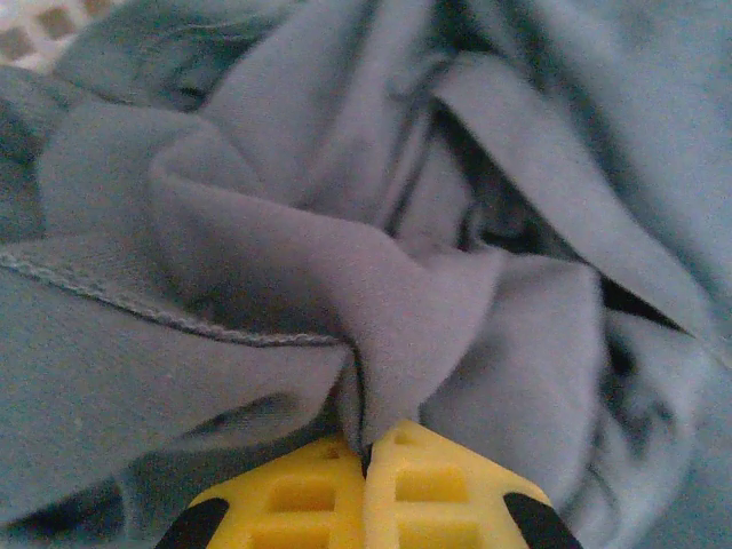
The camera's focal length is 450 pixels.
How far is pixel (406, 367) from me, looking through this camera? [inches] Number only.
3.0

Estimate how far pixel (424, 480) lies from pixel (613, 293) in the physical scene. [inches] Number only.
3.5

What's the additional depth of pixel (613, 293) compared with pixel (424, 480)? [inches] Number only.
2.2

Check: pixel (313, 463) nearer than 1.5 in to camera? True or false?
false

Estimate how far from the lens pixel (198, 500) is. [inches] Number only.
2.5

